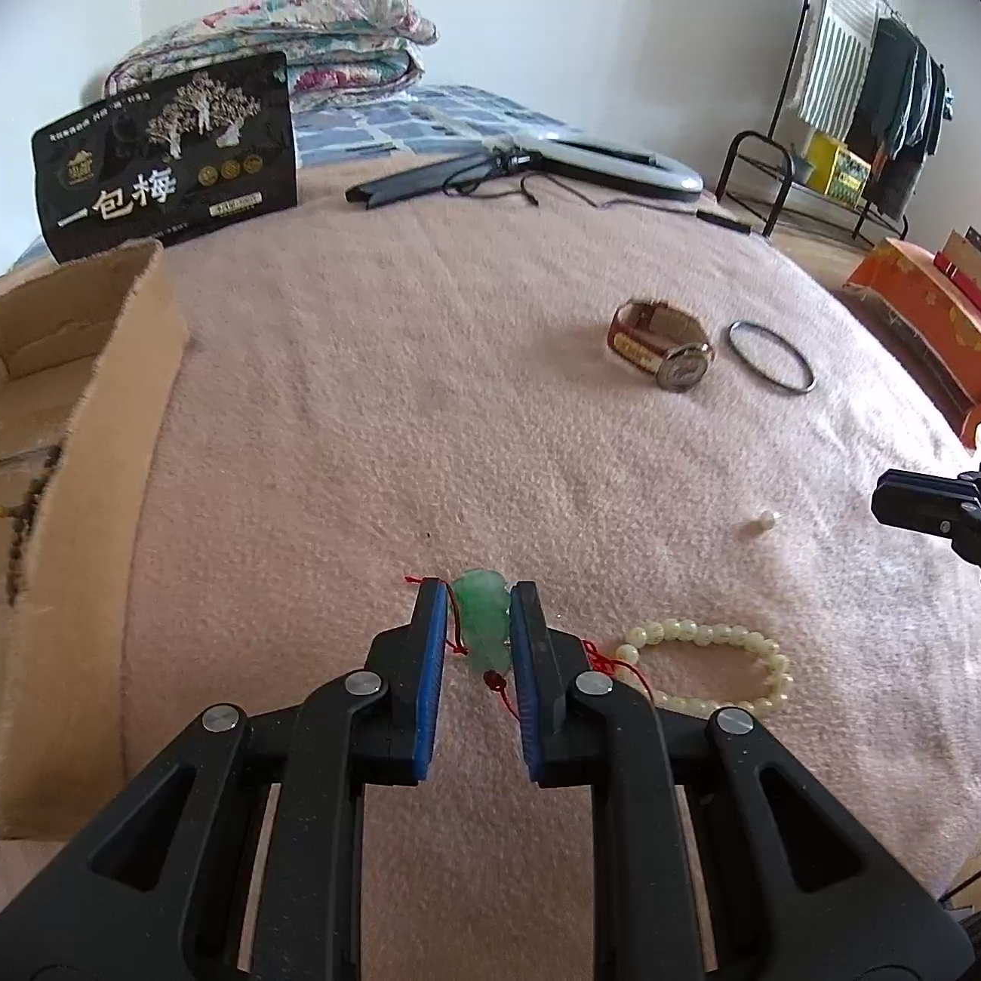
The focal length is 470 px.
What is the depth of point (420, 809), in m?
0.108
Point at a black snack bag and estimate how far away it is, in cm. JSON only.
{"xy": [176, 158], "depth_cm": 25.0}
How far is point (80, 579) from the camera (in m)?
0.098
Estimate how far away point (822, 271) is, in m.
1.257
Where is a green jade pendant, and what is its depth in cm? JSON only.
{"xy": [482, 598], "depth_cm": 12.0}
